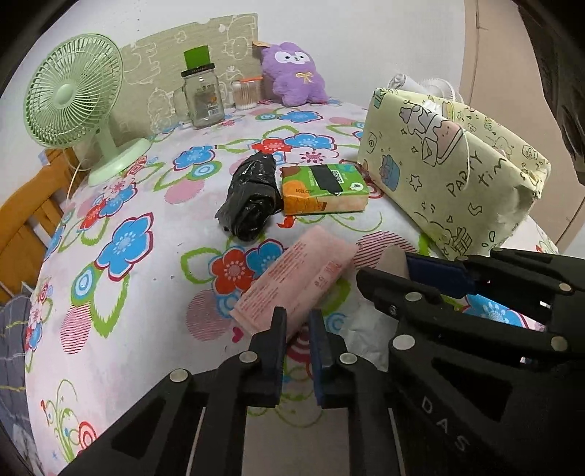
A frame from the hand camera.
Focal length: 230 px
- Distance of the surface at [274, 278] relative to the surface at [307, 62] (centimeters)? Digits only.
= 55.2
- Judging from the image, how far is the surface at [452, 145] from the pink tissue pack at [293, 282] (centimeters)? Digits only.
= 14.0
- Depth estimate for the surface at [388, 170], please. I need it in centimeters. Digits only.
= 18.3
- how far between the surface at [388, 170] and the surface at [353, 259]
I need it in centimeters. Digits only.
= 9.3
